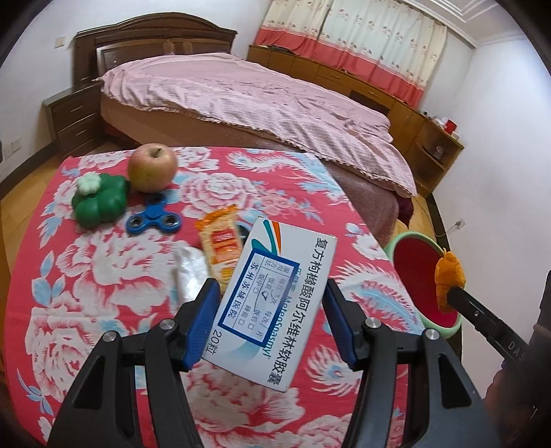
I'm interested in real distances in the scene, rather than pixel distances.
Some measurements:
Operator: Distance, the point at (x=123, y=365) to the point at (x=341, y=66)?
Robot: 3.460 metres.
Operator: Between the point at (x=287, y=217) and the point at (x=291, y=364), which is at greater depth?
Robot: The point at (x=287, y=217).
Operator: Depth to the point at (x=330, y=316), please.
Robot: 0.096 metres.
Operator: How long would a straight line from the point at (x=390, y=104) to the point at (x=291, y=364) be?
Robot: 3.103 metres.
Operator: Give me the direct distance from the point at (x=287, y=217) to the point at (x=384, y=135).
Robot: 1.120 metres.
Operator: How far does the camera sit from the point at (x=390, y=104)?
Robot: 2.153 metres.
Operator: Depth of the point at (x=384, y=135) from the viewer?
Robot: 1.048 metres.
